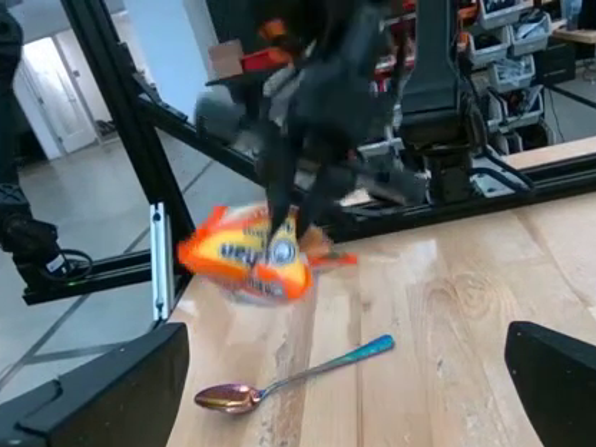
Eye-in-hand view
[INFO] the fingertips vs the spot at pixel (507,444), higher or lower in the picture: Higher.
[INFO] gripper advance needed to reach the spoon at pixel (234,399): 21.2cm.
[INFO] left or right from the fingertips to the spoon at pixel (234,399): Left.
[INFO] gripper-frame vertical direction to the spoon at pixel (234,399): Down.
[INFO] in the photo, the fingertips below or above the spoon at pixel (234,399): Above.
